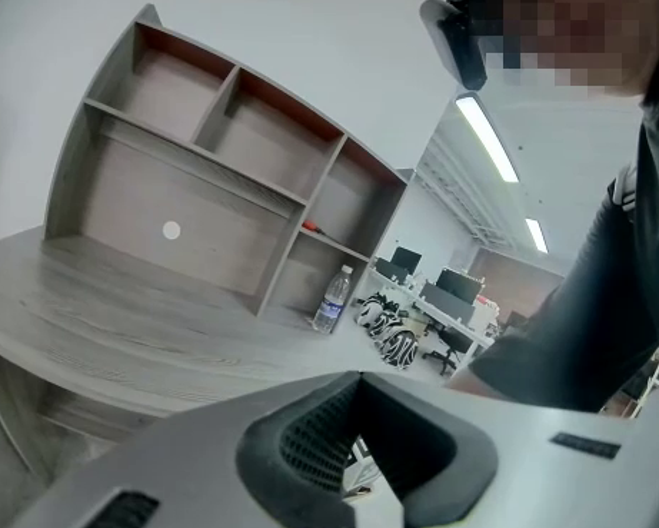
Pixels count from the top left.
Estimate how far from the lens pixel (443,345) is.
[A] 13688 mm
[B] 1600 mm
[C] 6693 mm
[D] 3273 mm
[D] 3273 mm
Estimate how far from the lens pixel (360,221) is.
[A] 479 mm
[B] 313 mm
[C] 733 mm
[C] 733 mm
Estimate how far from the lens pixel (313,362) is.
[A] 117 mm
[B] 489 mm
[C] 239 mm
[B] 489 mm
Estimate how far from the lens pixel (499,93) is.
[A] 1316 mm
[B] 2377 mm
[A] 1316 mm
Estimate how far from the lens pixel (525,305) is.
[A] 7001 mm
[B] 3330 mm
[B] 3330 mm
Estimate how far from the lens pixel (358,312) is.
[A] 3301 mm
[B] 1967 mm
[A] 3301 mm
